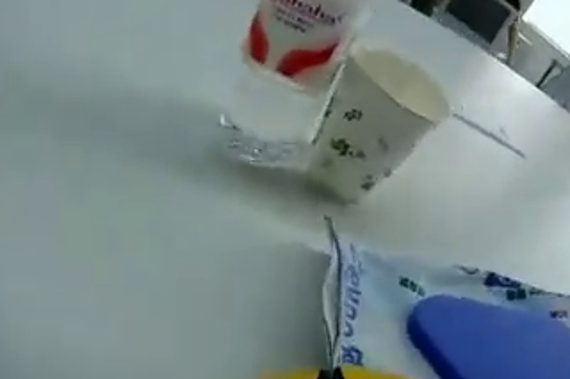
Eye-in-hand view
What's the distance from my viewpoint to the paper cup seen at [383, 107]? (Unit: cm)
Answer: 18.9 centimetres.
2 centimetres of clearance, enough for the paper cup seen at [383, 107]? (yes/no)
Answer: No.
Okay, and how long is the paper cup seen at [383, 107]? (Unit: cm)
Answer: 9.8 centimetres.
